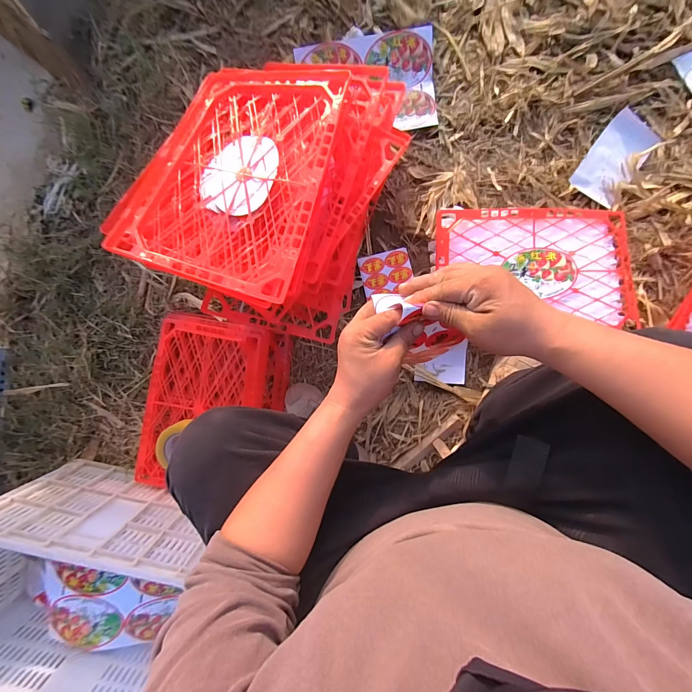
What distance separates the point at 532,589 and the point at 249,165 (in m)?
0.664

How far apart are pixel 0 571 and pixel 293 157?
1035 mm

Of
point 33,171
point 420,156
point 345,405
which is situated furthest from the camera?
point 33,171

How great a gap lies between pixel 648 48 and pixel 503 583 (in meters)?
1.120

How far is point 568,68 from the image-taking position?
0.751 metres

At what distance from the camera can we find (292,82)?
0.589 m

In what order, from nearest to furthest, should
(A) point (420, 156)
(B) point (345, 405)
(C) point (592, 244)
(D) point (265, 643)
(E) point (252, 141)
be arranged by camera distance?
(D) point (265, 643), (B) point (345, 405), (E) point (252, 141), (C) point (592, 244), (A) point (420, 156)

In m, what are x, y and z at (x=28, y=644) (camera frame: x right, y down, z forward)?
(-0.651, 0.613, 0.662)

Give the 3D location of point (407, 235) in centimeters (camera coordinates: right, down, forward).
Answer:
(14.8, -26.3, 77.1)

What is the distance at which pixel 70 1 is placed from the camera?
35.29 inches

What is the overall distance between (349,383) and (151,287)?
73.3cm

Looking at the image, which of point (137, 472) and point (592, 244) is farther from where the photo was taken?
point (137, 472)

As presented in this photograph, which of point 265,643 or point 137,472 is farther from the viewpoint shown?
point 137,472

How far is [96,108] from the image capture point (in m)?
0.793

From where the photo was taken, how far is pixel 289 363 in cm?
80.8

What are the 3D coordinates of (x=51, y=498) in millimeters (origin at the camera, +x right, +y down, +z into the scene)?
(-629, 325, 688)

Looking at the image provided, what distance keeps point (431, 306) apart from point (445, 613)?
0.256 meters

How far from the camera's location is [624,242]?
2.320 feet

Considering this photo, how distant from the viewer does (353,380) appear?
352 millimetres

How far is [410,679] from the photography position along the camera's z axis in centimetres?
19.0

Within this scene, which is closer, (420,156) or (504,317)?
(504,317)

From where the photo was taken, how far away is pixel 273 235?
54.8 centimetres

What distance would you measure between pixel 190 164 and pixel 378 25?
63.1cm
